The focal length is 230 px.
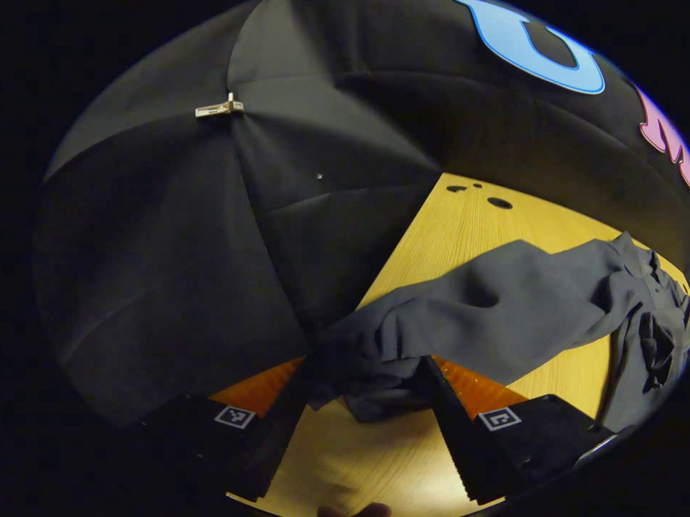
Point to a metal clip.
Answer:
[221, 108]

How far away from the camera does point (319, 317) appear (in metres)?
0.616

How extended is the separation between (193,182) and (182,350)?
0.384 metres

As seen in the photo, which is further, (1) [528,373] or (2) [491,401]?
(1) [528,373]

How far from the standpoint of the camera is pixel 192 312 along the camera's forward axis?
38.8cm

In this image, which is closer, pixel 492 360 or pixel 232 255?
pixel 492 360

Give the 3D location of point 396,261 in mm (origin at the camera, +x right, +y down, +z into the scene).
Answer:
(62, 3, 272)

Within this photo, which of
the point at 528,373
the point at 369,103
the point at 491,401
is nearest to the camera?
the point at 491,401

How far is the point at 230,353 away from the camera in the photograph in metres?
0.454

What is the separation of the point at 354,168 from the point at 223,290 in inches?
16.50

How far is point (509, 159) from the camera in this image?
0.370m

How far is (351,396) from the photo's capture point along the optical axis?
129 millimetres

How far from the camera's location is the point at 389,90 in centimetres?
35.6

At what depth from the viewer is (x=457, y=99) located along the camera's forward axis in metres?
0.312

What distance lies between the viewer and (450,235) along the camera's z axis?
1.005 ft

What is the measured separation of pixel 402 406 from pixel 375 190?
0.494 meters

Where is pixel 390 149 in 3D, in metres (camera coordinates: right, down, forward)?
(0.098, -0.284, 0.466)
